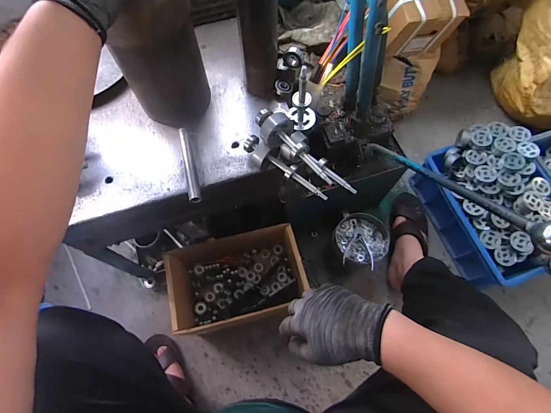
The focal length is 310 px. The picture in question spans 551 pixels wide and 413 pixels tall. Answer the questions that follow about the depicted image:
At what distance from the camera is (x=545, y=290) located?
0.930m

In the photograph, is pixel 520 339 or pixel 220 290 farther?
pixel 220 290

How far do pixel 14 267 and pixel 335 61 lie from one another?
58.6 centimetres

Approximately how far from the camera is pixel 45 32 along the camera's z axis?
0.849ft

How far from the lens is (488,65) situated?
118.6 centimetres

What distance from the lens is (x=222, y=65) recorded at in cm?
64.3

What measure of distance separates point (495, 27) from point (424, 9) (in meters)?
0.493

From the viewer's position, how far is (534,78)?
0.942 metres

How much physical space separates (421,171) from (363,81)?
22.6 cm

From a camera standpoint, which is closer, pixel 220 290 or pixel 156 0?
pixel 156 0

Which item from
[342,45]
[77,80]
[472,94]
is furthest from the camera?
[472,94]

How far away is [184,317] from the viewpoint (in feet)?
2.415

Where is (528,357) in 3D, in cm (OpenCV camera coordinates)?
(31.9, 19.1, 39.6)

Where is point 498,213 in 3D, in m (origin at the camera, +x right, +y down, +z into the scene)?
(0.224, 0.007, 0.316)

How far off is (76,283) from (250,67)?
2.646 feet

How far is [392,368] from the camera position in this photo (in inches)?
13.71

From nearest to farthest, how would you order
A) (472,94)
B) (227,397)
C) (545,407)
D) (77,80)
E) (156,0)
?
(77,80)
(545,407)
(156,0)
(227,397)
(472,94)

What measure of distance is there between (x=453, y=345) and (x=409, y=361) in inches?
2.26

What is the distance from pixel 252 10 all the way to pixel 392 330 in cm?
47.6

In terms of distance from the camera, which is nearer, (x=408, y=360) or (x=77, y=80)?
(x=77, y=80)

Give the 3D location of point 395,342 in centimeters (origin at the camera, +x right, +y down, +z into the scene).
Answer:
(13.3, 15.1, 34.9)

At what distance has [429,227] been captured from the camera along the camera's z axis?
3.287ft

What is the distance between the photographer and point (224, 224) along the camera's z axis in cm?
84.7
